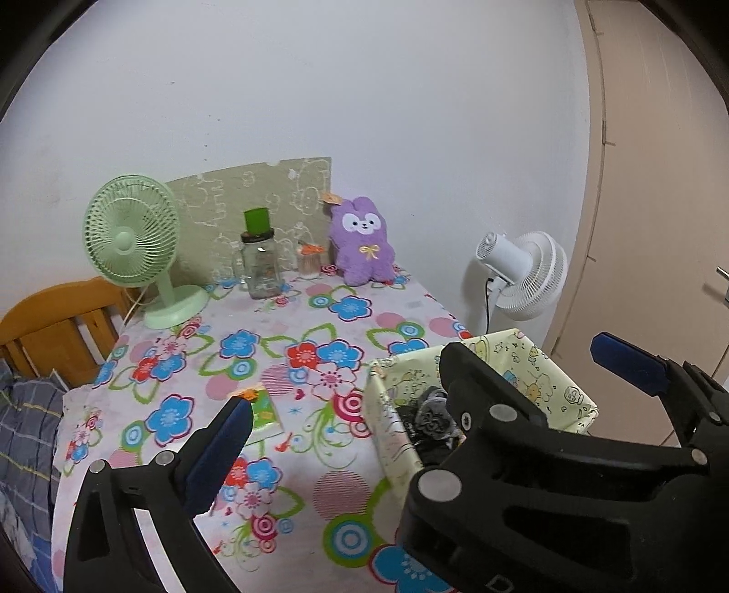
Which of the green desk fan or the purple plush rabbit does not have the other one to its right, from the camera's view?
the purple plush rabbit
If the image is turned a quarter turn clockwise, does the purple plush rabbit end up lower or higher than the green desk fan?
lower
Would a depth camera at this viewpoint give the purple plush rabbit a greater depth reading than the green desk fan?
yes
Suppose both were swapped for identical balls at the same spots. Which ball would appear tinier, the purple plush rabbit or the green desk fan?
the purple plush rabbit
